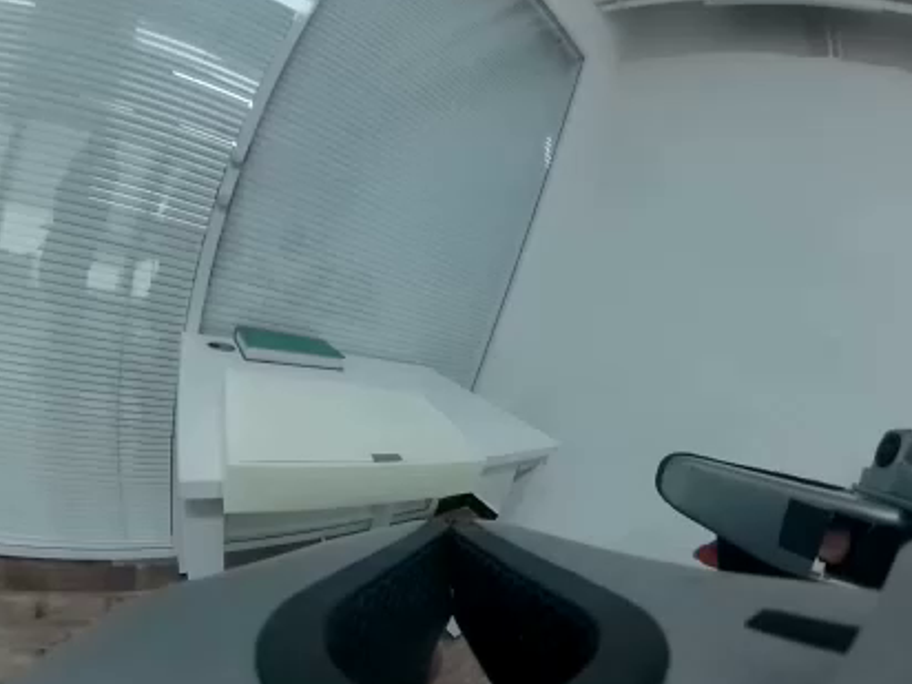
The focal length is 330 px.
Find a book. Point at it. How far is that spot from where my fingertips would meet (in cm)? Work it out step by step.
Where the fingertips would meet: at (477, 510), depth ≈ 11.0 cm
Book: at (288, 346), depth ≈ 78.4 cm
Forward = object depth - fingertip depth = 78.4 - 11.0 = 67.4 cm
Right of the fingertips ≈ -42.0 cm
Down from the fingertips ≈ -8.0 cm
Total distance = √(forward² + right² + down²) = √(67.4² + (-42.0)² + (-8.0)²) = 79.8 cm
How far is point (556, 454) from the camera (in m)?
1.21
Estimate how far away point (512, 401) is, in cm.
136.4
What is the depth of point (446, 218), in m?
1.12
